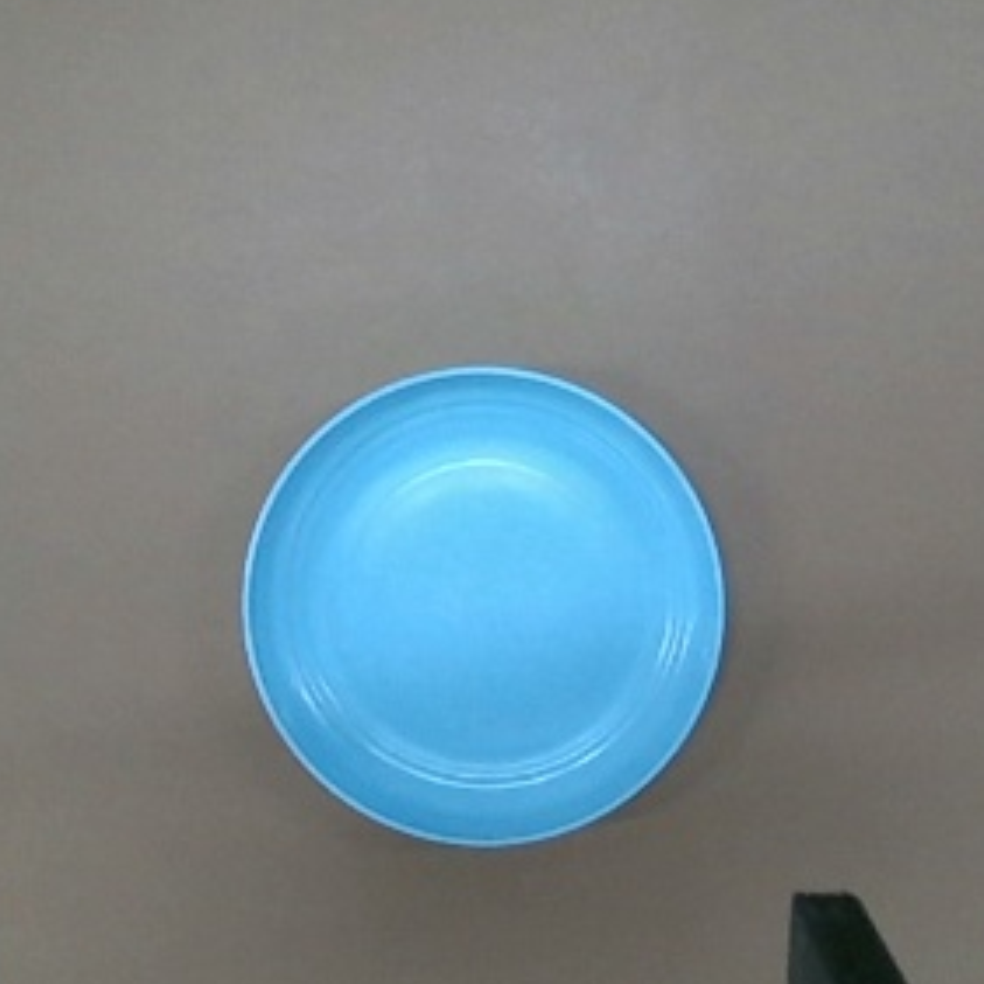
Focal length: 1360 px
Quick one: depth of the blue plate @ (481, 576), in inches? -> about 22.5 in
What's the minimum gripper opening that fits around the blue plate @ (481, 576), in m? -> about 0.196 m
